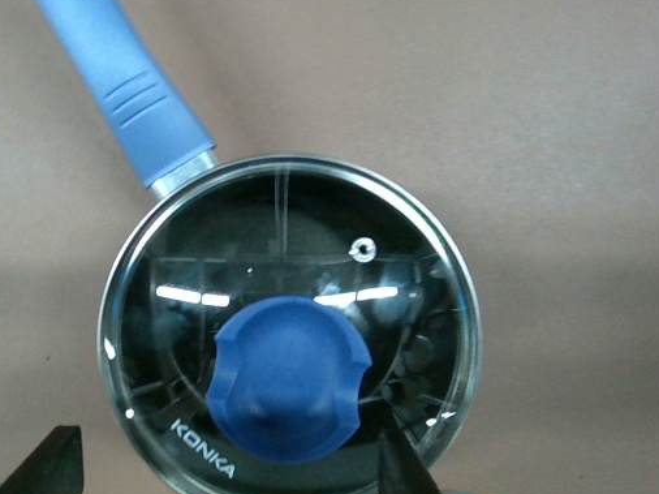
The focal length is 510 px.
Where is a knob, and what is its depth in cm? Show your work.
Location: (288, 377)
Opposite edges: (272, 461), (304, 297)
Size in pixels = sqrt((304 - 272)^2 + (461 - 297)^2) = 167 px
Physical size ≈ 6.0 cm
Distance from the camera = focal length * physical size / size in pixels = 510 * 6.0 / 167 = 18.3 cm
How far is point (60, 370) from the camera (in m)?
0.319
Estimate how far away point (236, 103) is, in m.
0.303
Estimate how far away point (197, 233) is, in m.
0.227
